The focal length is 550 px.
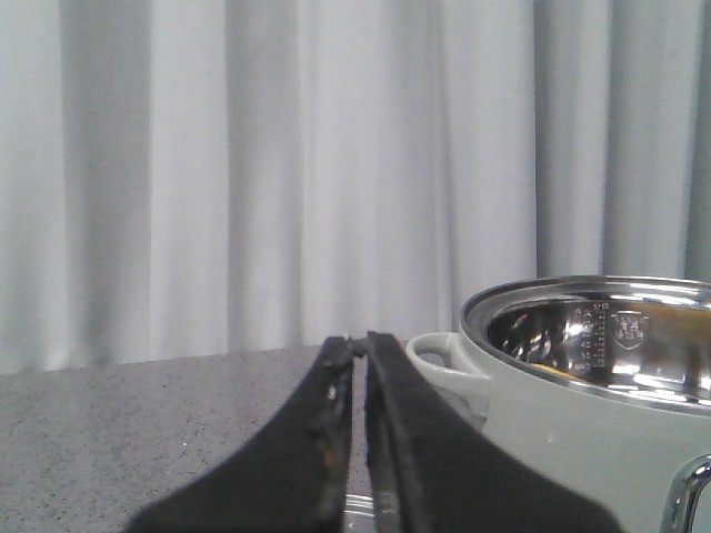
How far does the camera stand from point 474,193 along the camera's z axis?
2.331 feet

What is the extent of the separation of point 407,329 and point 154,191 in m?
0.358

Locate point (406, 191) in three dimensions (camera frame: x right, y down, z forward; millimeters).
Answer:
(63, -66, 686)

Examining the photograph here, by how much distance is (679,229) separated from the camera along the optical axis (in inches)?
30.88

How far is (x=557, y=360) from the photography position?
441 millimetres

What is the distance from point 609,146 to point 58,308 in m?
0.734

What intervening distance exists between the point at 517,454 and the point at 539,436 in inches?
0.70

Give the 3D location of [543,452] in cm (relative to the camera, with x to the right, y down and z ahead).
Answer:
(9.2, 10.3, 27.2)

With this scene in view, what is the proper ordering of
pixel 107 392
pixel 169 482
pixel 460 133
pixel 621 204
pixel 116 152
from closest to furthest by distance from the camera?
pixel 169 482 → pixel 107 392 → pixel 116 152 → pixel 460 133 → pixel 621 204

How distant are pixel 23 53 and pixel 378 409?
2.195 ft

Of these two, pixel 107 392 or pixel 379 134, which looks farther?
pixel 379 134

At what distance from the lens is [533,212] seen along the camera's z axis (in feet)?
2.356

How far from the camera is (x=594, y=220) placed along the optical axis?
29.28 inches

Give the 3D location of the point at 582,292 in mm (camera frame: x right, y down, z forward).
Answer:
(184, 39, 449)

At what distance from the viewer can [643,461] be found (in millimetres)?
248

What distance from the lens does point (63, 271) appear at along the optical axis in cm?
64.3

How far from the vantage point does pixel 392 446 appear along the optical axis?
0.242 ft

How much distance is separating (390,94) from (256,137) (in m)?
0.174

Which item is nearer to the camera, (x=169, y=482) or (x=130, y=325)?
(x=169, y=482)

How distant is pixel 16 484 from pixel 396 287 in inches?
17.33

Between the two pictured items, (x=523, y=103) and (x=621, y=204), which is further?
(x=621, y=204)

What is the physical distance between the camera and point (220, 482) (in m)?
0.061

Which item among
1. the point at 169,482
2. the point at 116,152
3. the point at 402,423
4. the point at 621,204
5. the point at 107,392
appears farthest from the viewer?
the point at 621,204
